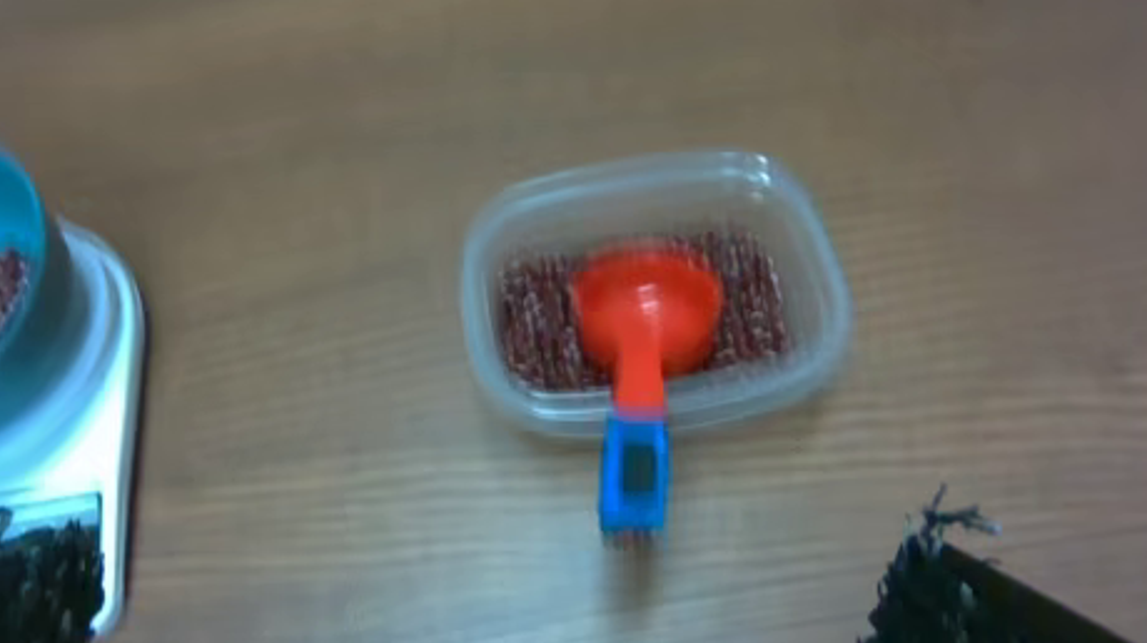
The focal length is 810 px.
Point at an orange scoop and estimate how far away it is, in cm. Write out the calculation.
Location: (644, 290)
Opposite edges: (584, 345), (720, 314)
Apparent size = √((720 − 584)² + (345 − 314)²) = 139 px
Actual size ≈ 6.3 cm
Depth = focal length × actual size ÷ apparent size = 810 × 6.3 ÷ 139 = 36.7 cm
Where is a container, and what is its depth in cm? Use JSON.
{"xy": [662, 193], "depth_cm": 38.0}
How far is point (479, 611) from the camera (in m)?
0.356
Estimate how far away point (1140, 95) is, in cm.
46.0
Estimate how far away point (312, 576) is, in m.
0.372
